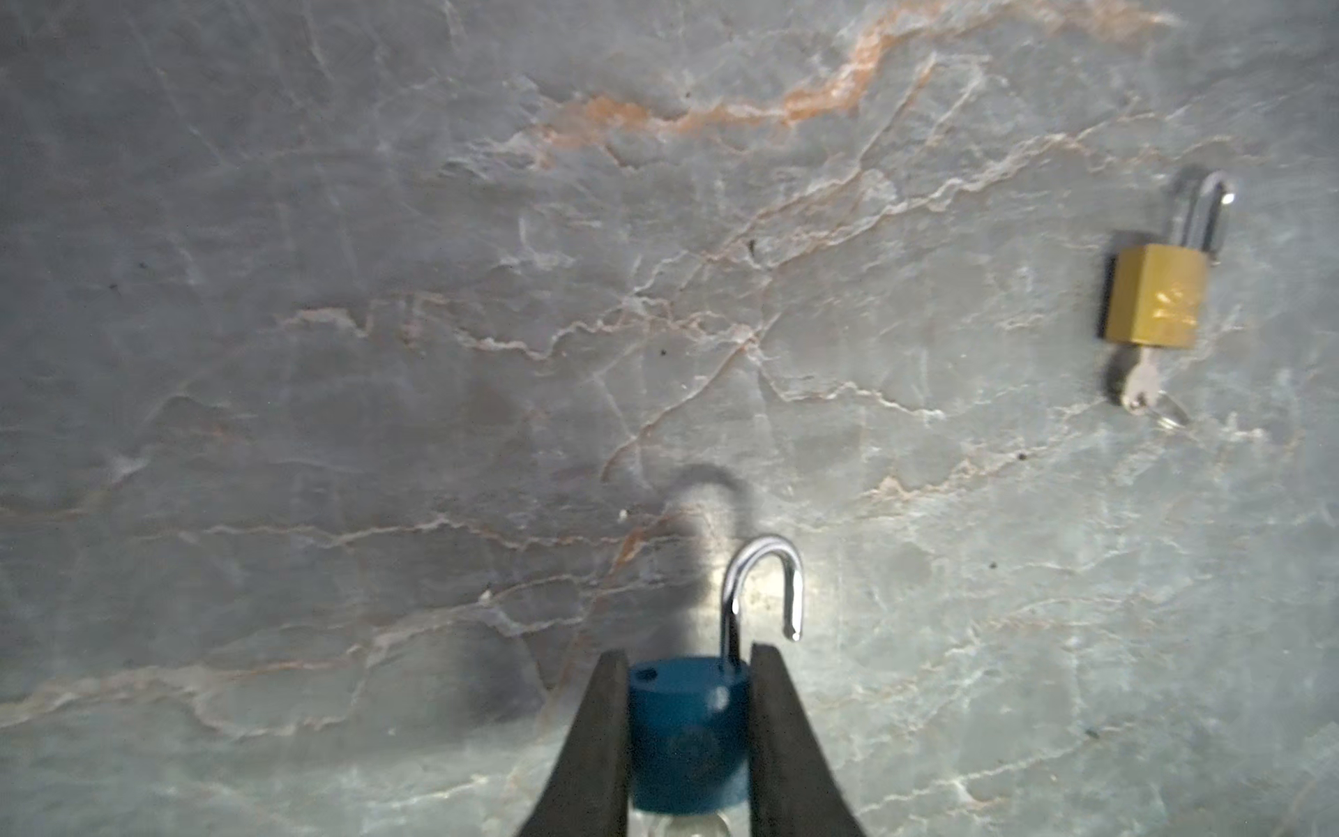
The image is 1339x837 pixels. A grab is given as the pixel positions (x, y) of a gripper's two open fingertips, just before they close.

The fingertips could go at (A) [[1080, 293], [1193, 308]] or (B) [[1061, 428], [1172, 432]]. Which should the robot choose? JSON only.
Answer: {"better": "A", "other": "misses"}

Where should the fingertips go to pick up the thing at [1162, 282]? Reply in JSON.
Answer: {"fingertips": [[1057, 270], [1216, 318]]}

